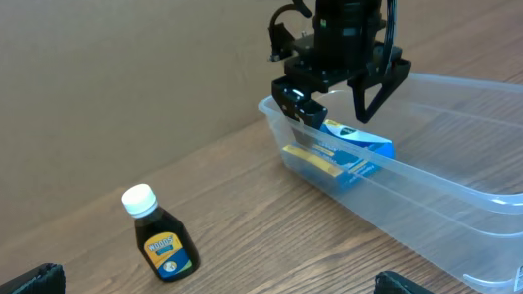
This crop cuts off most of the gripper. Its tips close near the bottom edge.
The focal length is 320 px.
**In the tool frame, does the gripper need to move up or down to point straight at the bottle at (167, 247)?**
Down

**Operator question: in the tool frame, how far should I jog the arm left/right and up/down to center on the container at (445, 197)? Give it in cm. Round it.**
14 centimeters to the right, then 3 centimeters down

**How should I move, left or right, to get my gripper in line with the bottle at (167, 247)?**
Left

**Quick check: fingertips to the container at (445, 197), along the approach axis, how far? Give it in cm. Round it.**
10 centimeters

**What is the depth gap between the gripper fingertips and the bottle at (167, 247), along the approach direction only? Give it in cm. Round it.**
19 centimeters

